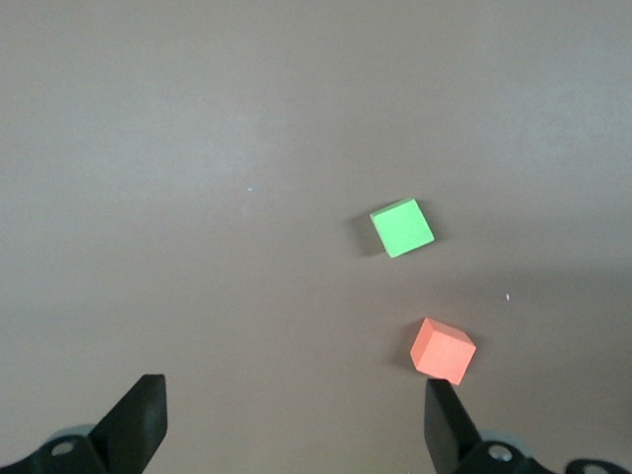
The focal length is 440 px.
What's the range from the camera to the spot at (255, 388)? Tell me briefly.
In camera coordinates, the spot at (255, 388) has a depth of 0.670 m.
If I drew a straight line from the spot at (479, 57) to the spot at (255, 388), how long would it be? Tell me briefly.
Measured in 3D, the distance from the spot at (479, 57) to the spot at (255, 388) is 0.574 m.
Tell me the distance between the spot at (487, 258) and the spot at (410, 281). Tell me briefly.
As the crow flies, the spot at (487, 258) to the spot at (410, 281) is 0.113 m.
i need the depth for the spot at (487, 258)
Tell me briefly.
The depth of the spot at (487, 258) is 0.625 m.
From the camera, how far is the spot at (410, 445)? Tell me briefly.
Relative to the camera, the spot at (410, 445) sits at a depth of 0.669 m.
